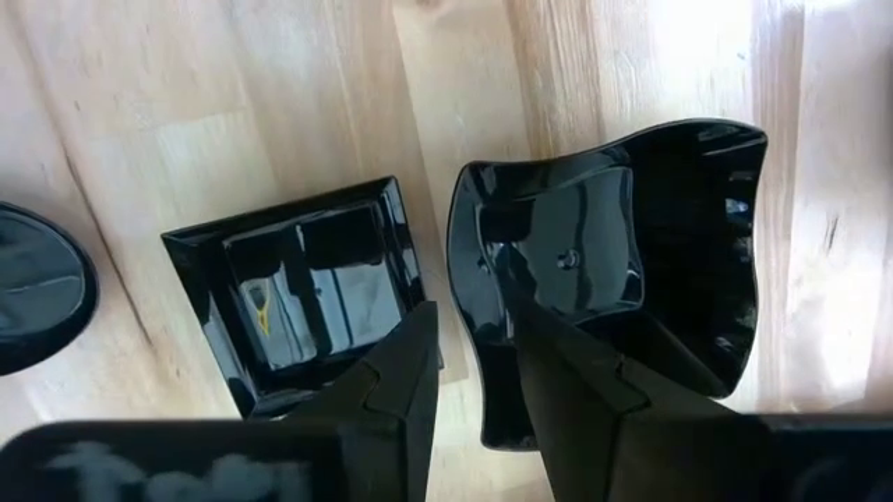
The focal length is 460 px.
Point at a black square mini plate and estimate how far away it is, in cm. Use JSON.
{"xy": [299, 269], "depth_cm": 13.7}
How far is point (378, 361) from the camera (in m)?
0.075
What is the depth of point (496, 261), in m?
0.148
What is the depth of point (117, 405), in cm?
14.3
